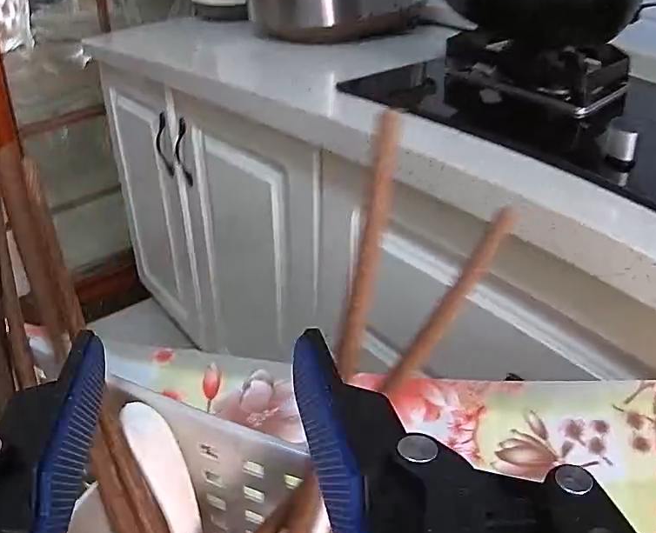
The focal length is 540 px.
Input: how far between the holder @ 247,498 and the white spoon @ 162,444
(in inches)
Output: 1.5 in
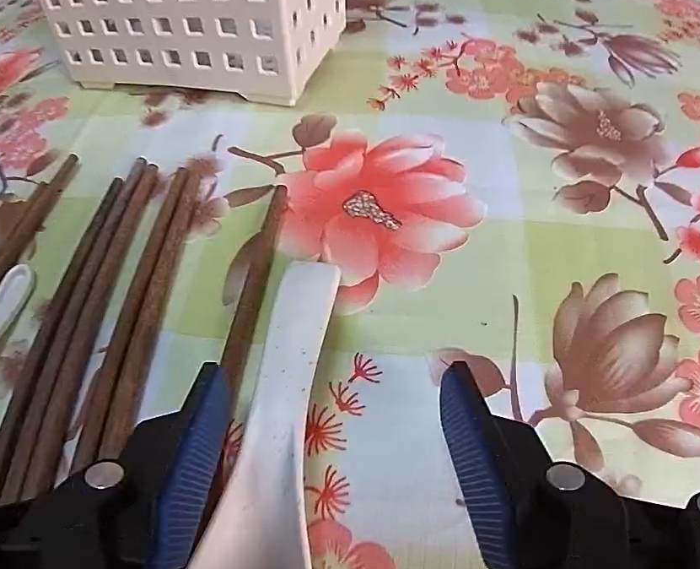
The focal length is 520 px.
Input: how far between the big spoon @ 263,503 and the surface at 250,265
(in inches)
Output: 3.3 in
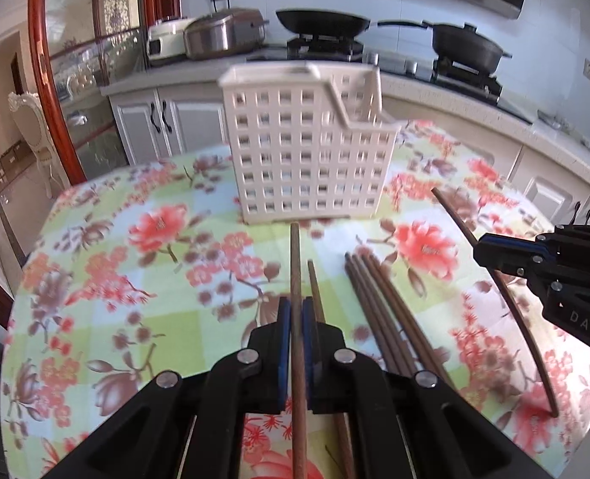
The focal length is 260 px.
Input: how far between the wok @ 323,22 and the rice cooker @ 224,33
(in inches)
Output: 15.8 in
